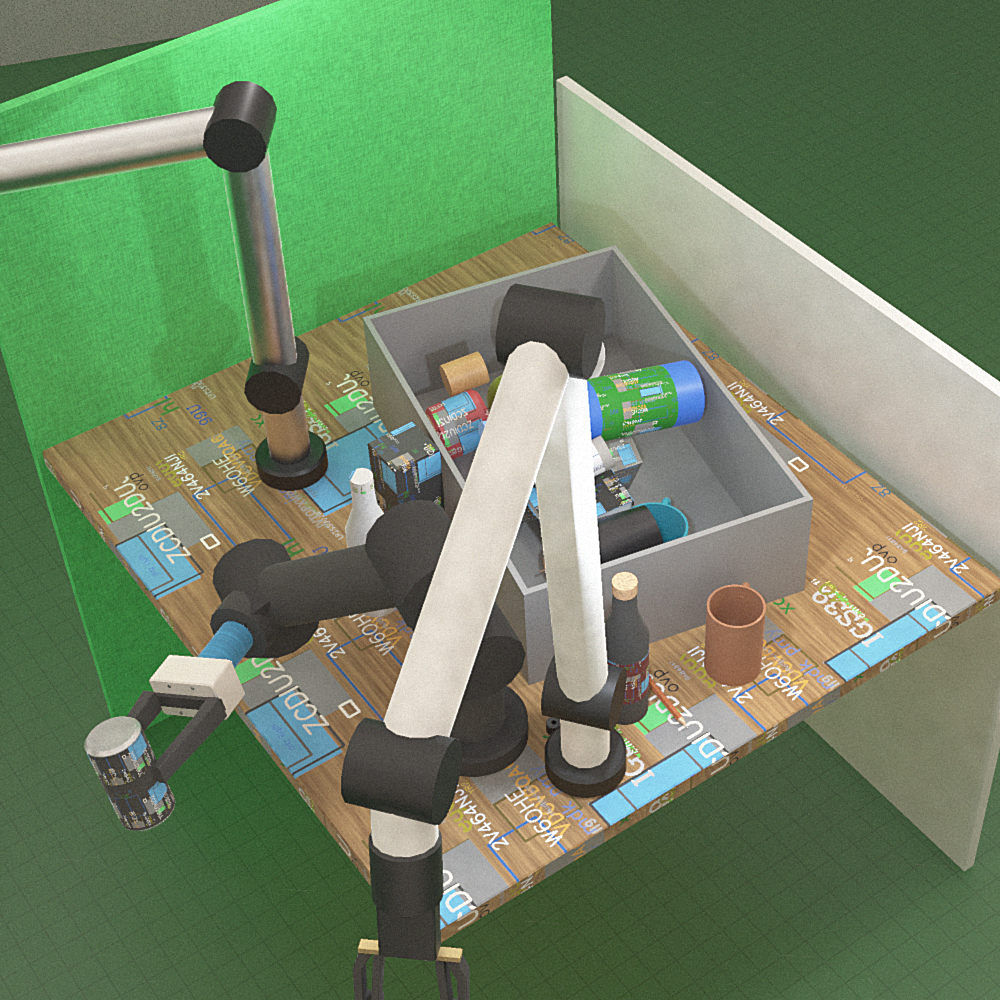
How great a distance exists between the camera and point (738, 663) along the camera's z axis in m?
2.357

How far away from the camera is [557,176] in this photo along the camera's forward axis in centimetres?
440.7

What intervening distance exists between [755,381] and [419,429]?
2.051 ft

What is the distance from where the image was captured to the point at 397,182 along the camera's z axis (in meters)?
2.879

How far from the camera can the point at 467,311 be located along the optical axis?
2751mm

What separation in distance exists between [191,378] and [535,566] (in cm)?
66.5

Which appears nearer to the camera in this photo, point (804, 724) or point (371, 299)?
point (371, 299)

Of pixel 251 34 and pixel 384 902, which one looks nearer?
pixel 384 902

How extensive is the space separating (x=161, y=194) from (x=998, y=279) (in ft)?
6.906

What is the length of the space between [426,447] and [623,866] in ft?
2.949

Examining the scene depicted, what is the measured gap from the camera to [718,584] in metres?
2.422

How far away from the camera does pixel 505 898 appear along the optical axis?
7.210 feet

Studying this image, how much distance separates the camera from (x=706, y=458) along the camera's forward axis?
8.778 ft

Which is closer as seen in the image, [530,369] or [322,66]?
[530,369]

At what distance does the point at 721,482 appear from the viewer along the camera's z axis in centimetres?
264.8

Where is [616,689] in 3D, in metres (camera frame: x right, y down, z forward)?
(0.135, 0.220, 2.175)

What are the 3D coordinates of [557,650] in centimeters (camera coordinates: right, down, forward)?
(6.5, 17.0, 211.4)
